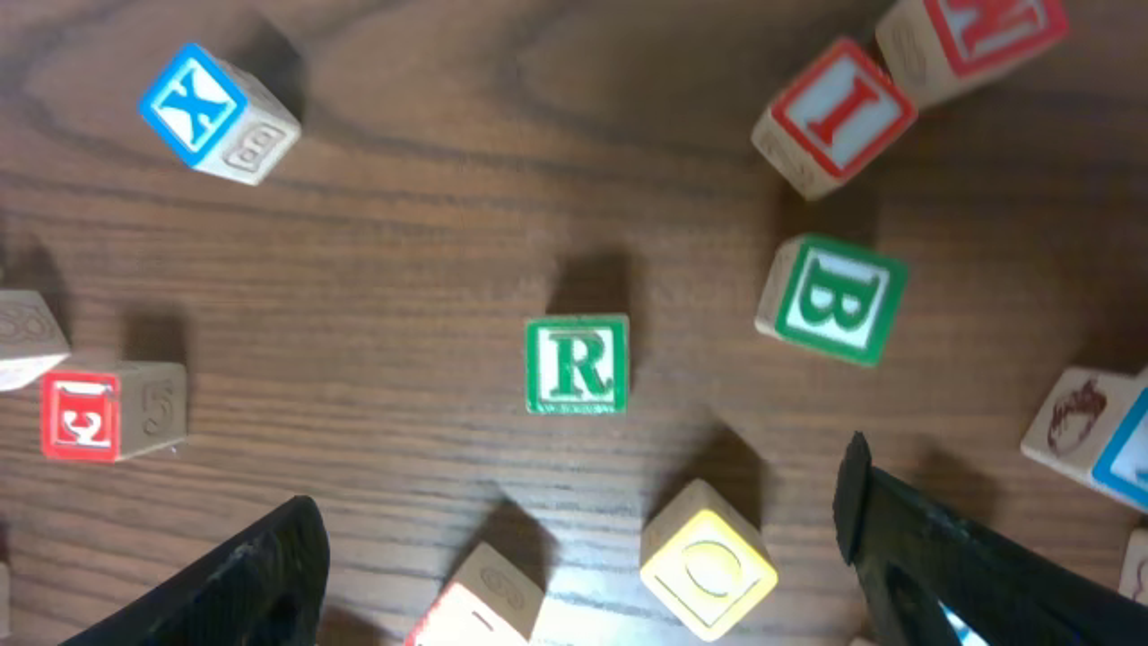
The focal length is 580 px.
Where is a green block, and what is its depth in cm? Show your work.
Position in the image: (576, 343)
Endpoints: (526, 364), (628, 364)
Size in pixels = 628 - 526 = 102 px
Physical size: about 3.1 cm
Depth = focal length * physical size / size in pixels = 580 * 3.1 / 102 = 17.6 cm
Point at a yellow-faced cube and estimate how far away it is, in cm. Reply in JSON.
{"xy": [707, 567], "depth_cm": 17.0}
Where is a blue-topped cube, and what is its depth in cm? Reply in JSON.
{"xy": [228, 128], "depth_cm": 18.8}
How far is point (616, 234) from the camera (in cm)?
20.2
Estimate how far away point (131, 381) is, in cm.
20.1
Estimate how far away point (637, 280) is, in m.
0.201
